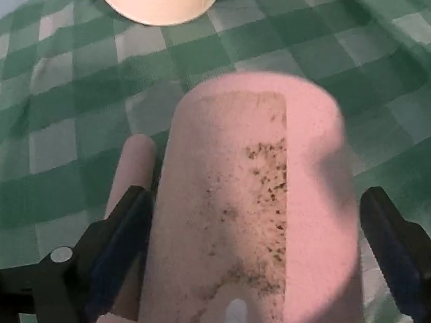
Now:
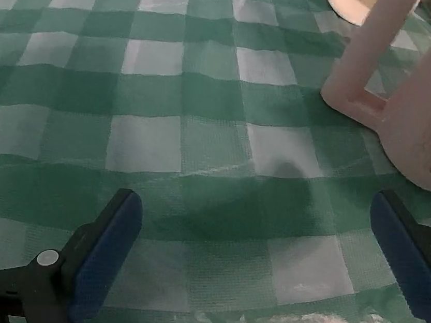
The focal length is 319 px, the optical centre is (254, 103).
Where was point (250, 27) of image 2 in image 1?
[44, 99]
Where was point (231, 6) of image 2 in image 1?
[30, 79]
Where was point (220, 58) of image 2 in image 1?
[16, 154]
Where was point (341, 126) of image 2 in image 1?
hidden
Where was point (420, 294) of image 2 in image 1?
on the gripper
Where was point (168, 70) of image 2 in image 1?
out of view
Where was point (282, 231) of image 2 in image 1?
out of view
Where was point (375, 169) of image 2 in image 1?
hidden
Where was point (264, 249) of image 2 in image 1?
out of view
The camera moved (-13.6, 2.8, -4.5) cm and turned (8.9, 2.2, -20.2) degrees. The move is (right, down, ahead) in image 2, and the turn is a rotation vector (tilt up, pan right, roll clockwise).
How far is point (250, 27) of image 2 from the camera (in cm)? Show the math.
Same point in image 1: (44, 99)
Lens distortion: too large to triangulate
Depth by eye ≈ 21.6 cm
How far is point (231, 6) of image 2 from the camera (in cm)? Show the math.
Same point in image 1: (30, 79)
Lens distortion: too large to triangulate
Depth by eye ≈ 22.9 cm
